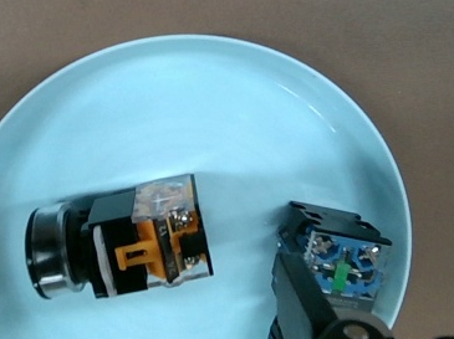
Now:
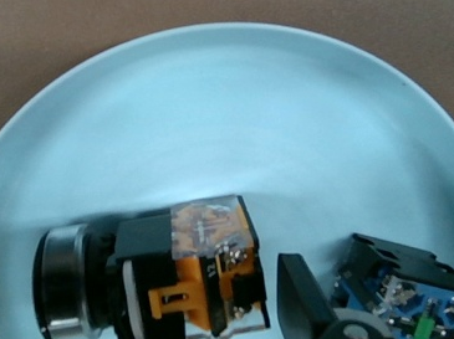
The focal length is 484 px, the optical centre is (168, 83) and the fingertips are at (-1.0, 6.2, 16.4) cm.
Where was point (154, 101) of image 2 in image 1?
[119, 100]
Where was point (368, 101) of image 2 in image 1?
[294, 93]
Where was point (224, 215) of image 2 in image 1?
[177, 189]
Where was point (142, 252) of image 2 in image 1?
[109, 218]
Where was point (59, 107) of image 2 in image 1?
[40, 109]
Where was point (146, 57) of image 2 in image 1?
[109, 65]
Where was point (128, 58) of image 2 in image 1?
[94, 67]
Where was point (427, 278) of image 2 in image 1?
[343, 232]
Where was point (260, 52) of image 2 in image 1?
[202, 57]
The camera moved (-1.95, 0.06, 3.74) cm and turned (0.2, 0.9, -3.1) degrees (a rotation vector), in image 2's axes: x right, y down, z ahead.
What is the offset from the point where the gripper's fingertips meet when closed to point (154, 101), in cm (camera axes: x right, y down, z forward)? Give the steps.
In image 1: (119, 100)
Lens distortion: small
With the camera's turn undone = (119, 100) rotated by (-0.2, -0.9, 3.1) degrees = (110, 99)
Shift in x = 110 - 154 = -44 px
Pixels from centre = 110 - 168 = -58 px
Depth = (focal length * move right - pixels from centre * move ahead) / shift = (484 * (-1.95) - (-58) * 3.74) / (-44) = (-943.8 - (-216.92)) / (-44) = -726.88 / (-44) = 16.5 cm
Right of the camera = (x - centre x) * depth / focal length = (154 - 168) * 16.5 / 484 = -0.5 cm
Down from the camera = (y - centre y) * depth / focal length = (101 - 83) * 16.5 / 484 = 0.6 cm
Offset = (right, down, depth) - fingertips = (-0.5, 0.6, 16.5) - (-1.0, 6.2, 16.4) = (0.5, -5.6, 0.1) cm
Would closing now pinch that exact spot? no
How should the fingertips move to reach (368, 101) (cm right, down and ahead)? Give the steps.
In image 1: (294, 93)
Lens distortion: small
With the camera's turn undone = (294, 93) rotated by (-0.2, -0.9, 3.1) degrees = (285, 101)
Shift in x = 285 - 368 = -83 px
Pixels from centre = 285 - 168 = 117 px
Depth = (focal length * move right - pixels from centre * move ahead) / shift = (484 * (-1.95) - 117 * 3.74) / (-83) = (-943.8 - 437.58) / (-83) = -1381.38 / (-83) = 16.6 cm
Right of the camera = (x - centre x) * depth / focal length = (368 - 168) * 16.6 / 484 = 6.9 cm
Down from the camera = (y - centre y) * depth / focal length = (101 - 83) * 16.6 / 484 = 0.6 cm
Offset = (right, down, depth) - fingertips = (6.9, 0.6, 16.6) - (-1.0, 6.2, 16.4) = (7.9, -5.6, 0.2) cm
Would closing now pinch that exact spot? no
